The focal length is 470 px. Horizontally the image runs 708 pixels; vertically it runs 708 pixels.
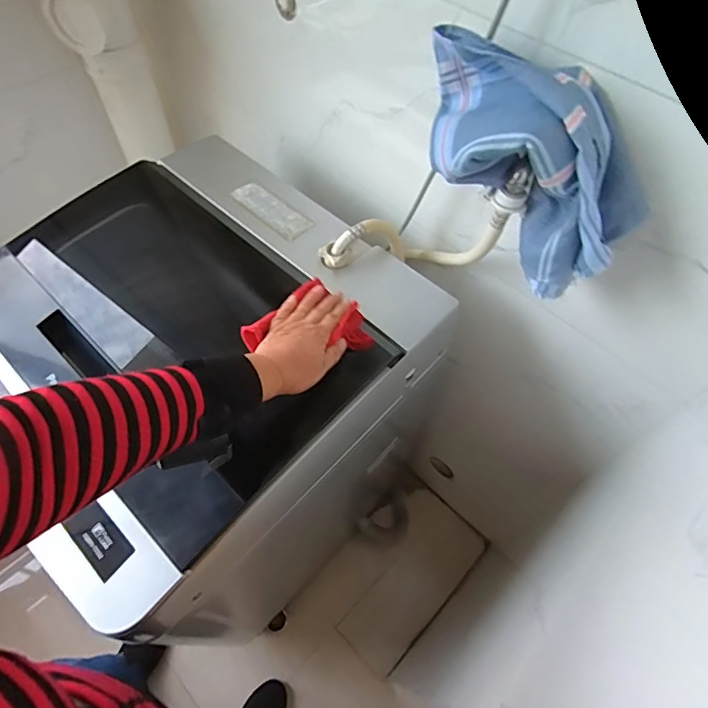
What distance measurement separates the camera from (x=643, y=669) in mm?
558

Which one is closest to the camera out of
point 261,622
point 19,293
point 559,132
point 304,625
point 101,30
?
point 559,132

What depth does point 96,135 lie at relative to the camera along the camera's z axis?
42.05 inches

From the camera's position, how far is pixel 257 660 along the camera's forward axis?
119.4 centimetres

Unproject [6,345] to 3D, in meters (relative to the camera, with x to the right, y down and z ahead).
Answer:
(-0.533, -0.013, 0.727)

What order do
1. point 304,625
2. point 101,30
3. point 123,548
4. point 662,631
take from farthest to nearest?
1. point 304,625
2. point 101,30
3. point 662,631
4. point 123,548

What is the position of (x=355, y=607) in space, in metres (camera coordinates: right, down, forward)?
(0.005, 0.671, 1.254)

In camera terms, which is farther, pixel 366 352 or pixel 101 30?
pixel 101 30

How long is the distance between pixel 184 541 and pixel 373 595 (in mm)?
923

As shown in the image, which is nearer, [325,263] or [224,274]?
[325,263]

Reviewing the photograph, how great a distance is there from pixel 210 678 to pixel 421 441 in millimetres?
778

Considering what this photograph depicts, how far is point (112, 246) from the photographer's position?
0.79 m

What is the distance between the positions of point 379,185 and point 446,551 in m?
1.01

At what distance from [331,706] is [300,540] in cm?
42.8

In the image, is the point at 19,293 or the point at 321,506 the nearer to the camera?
the point at 19,293

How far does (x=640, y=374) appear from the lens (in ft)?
2.12

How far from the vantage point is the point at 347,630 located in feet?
4.03

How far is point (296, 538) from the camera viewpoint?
1131mm

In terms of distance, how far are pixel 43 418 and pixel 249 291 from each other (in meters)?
0.56

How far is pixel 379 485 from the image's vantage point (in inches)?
50.17

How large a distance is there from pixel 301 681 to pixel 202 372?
3.573 ft

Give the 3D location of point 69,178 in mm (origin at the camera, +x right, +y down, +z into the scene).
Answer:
(-659, -406, 1097)

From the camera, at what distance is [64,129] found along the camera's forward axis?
3.366 feet
